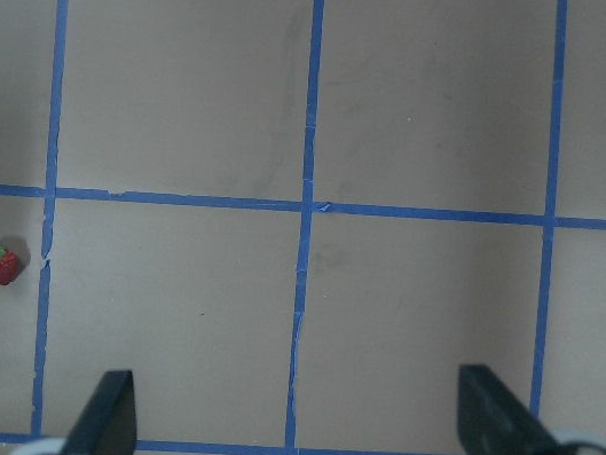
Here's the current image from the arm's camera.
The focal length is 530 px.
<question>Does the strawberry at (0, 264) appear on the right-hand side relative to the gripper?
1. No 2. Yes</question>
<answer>1.</answer>
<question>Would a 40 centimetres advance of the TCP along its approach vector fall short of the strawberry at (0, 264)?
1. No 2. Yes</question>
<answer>1.</answer>
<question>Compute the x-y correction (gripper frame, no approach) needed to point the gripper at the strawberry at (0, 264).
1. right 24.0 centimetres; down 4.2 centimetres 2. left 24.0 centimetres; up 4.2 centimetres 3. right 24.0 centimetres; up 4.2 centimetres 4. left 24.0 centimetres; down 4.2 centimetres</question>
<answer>4.</answer>
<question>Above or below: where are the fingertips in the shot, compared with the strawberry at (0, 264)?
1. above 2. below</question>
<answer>2.</answer>
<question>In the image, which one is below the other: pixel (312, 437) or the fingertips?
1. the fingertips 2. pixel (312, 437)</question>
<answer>2.</answer>
